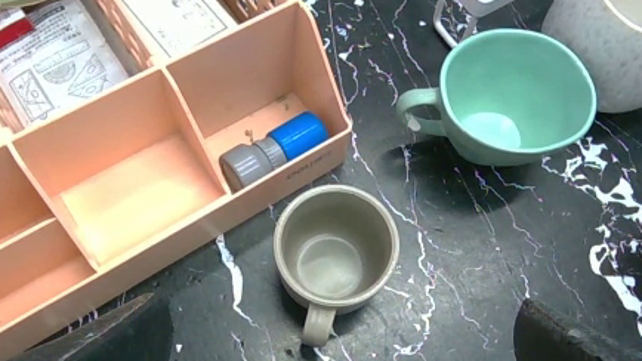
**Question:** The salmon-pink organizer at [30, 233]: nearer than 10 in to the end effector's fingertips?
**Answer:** yes

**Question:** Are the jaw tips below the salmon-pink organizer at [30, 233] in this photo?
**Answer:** yes

